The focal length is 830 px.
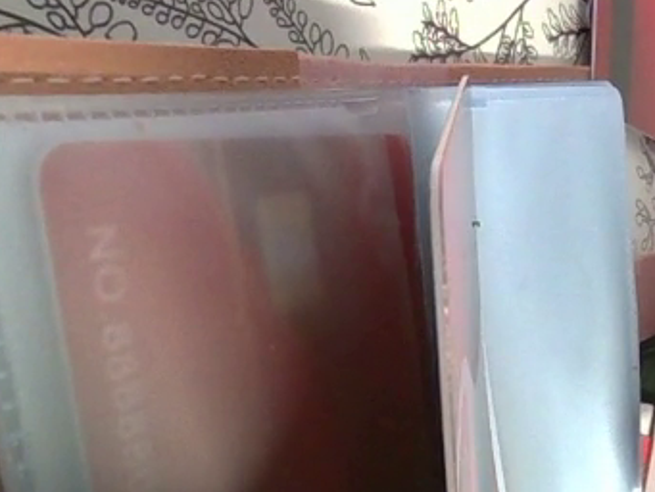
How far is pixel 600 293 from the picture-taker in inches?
5.71

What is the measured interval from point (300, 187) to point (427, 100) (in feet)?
0.082

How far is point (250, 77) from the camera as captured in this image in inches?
3.49

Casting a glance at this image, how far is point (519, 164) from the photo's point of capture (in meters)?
0.126

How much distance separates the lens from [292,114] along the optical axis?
3.40 inches

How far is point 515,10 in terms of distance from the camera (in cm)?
14.4

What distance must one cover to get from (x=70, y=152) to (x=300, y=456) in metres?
0.038

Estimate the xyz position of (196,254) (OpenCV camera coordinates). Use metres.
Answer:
(-0.011, 0.001, 0.077)

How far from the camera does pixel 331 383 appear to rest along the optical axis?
9.0cm

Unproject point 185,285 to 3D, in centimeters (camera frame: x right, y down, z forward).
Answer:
(-1.2, 0.4, 7.7)

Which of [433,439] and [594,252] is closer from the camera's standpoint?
[433,439]

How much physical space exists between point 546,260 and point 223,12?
0.065 meters

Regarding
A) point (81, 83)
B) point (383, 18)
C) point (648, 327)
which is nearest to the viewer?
point (81, 83)

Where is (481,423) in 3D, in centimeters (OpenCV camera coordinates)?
(2.2, 2.5, 11.6)

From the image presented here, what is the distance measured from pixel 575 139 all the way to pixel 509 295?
0.106 feet

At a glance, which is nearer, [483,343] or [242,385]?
[242,385]

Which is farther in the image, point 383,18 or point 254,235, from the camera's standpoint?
point 383,18

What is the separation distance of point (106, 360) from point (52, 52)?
2.5 centimetres

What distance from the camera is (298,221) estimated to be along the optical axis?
86 mm

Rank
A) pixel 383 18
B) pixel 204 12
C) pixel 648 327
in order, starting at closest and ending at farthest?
1. pixel 204 12
2. pixel 383 18
3. pixel 648 327

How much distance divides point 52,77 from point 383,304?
4.3 cm

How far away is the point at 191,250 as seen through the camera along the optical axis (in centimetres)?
7.7

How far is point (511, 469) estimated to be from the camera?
0.125m
